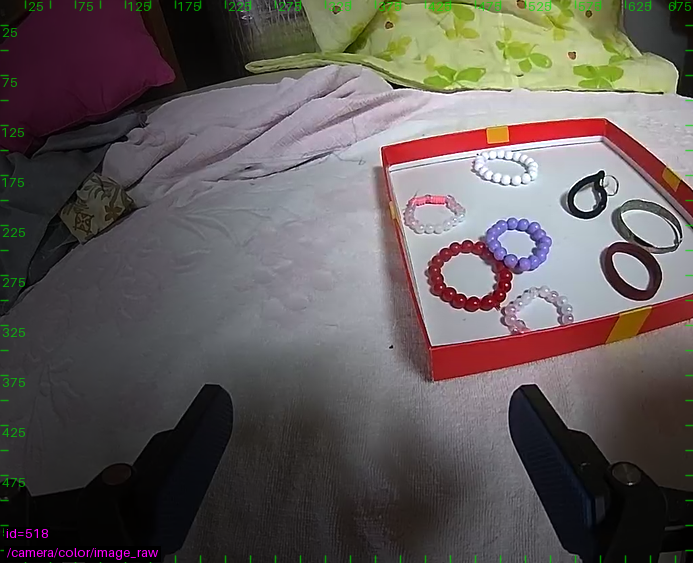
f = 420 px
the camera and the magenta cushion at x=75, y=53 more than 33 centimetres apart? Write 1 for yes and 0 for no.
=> 1
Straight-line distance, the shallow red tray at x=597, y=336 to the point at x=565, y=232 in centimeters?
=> I get 10.9 centimetres.
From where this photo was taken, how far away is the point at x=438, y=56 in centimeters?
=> The camera is 66.2 centimetres from the point at x=438, y=56.
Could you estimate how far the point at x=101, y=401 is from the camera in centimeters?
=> It's roughly 27.1 centimetres from the lens.
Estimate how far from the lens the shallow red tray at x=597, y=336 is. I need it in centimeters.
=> Maybe 20.9 centimetres.
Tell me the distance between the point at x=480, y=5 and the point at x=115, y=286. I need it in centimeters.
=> 78.4 centimetres or so.
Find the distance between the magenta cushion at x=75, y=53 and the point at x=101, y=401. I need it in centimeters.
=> Best guess: 64.0 centimetres.
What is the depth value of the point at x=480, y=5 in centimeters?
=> Close to 64.8 centimetres.
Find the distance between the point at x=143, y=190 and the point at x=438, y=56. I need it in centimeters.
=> They're about 55.4 centimetres apart.
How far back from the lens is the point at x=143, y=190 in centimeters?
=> Maybe 56.2 centimetres.
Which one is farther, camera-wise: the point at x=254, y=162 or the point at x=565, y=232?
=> The point at x=254, y=162, it's more distant.
